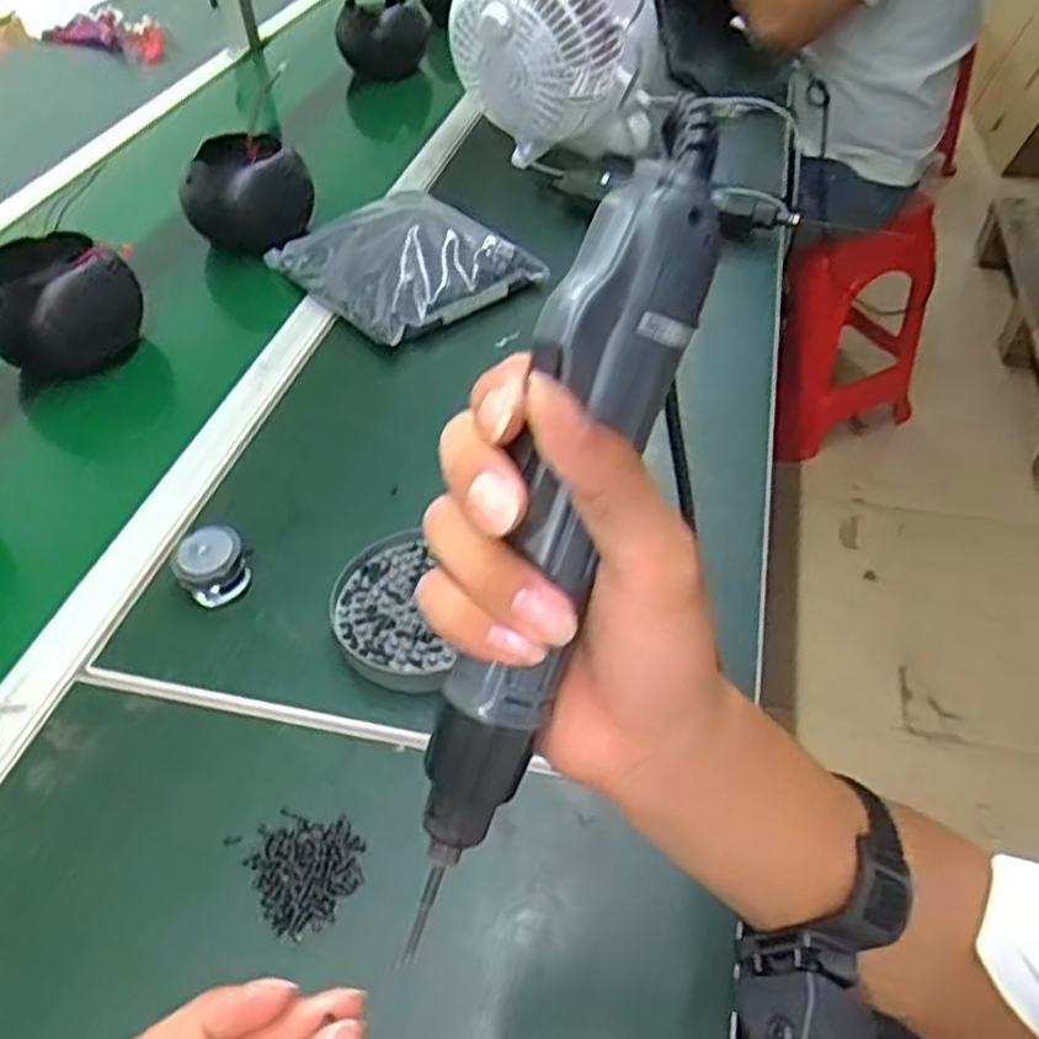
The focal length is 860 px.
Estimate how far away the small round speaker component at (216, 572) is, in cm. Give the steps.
Opposite edges: (212, 524), (212, 609)
Real size ≈ 5.6 cm
Size in the image = 609 - 524 = 85 px
Distance from the camera = focal length × real size / size in the image = 860 × 5.6 / 85 = 56.7 cm
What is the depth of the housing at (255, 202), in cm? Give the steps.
Opposite edges: (178, 193), (315, 193)
Real size ≈ 14.5 cm
Size in the image = 315 - 178 = 137 px
Distance from the camera = focal length × real size / size in the image = 860 × 14.5 / 137 = 91.0 cm
